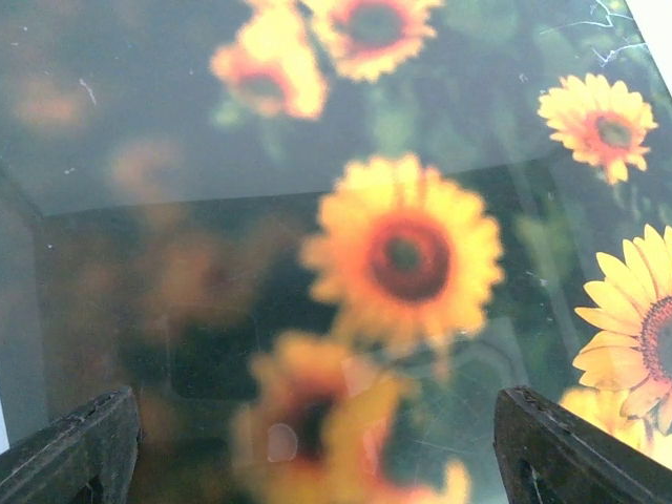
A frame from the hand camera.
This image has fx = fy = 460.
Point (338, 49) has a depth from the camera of 136 millimeters.
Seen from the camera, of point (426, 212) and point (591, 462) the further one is point (426, 212).
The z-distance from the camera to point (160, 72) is 117 millimeters.
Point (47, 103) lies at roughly 107 millimeters from the camera.
